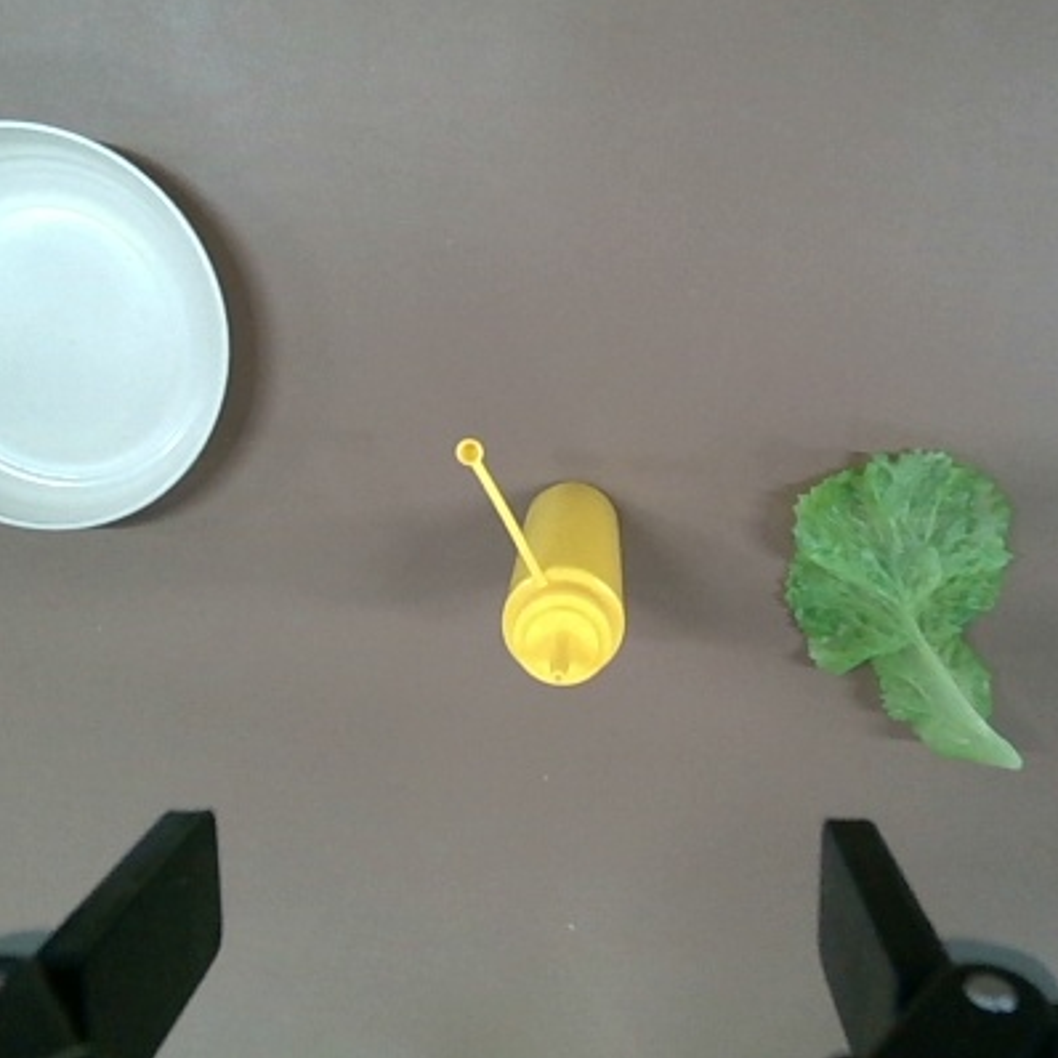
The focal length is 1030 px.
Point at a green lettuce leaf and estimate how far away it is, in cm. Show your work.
Location: (899, 562)
Opposite edges: (894, 456), (905, 721)
Apparent size = sqrt((905 - 894)^2 + (721 - 456)^2) = 265 px
Actual size ≈ 13.8 cm
Distance from the camera = focal length * actual size / apparent size = 1030 * 13.8 / 265 = 53.6 cm
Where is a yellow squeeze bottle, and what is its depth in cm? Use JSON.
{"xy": [564, 615], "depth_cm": 38.7}
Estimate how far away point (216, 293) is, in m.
0.491
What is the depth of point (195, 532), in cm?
54.4
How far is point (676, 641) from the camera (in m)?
0.548
